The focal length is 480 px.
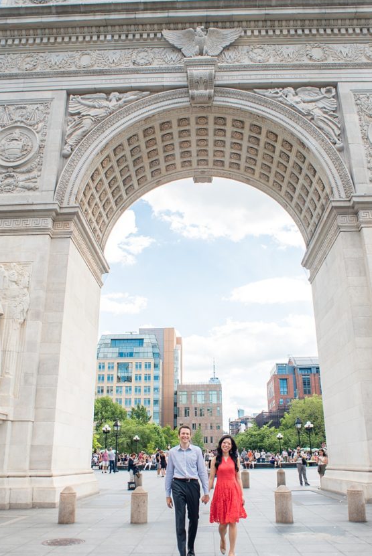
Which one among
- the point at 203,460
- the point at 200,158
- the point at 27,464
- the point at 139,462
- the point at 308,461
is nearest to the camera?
the point at 203,460

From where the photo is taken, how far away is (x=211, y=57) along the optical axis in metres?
19.6

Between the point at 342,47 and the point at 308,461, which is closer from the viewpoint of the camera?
the point at 342,47

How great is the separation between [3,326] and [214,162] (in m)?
12.9

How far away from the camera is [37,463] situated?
46.8 feet

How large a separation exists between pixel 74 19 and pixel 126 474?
3121 centimetres

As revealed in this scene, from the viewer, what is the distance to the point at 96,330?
69.4 ft

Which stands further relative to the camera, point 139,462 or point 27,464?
point 139,462

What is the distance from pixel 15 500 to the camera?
1367 cm

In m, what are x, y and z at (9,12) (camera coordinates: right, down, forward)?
(-7.16, -10.81, 19.95)

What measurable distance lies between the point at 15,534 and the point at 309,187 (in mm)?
16095

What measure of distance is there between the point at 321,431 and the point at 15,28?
7429 centimetres

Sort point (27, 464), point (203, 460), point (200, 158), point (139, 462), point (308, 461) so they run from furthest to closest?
point (308, 461) → point (139, 462) → point (200, 158) → point (27, 464) → point (203, 460)

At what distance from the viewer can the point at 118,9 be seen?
1992 cm

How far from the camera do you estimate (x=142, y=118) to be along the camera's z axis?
19.1 meters

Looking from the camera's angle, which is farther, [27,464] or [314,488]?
[314,488]

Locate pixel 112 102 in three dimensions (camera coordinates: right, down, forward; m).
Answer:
(-2.95, -7.06, 19.45)

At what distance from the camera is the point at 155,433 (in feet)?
260

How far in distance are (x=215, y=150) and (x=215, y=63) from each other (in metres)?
3.93

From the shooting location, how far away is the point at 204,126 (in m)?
20.8

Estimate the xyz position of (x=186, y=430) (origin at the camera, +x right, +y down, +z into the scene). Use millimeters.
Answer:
(1, 2360, 7297)

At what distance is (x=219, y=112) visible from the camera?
19.8 meters

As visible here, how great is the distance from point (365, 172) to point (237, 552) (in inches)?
546
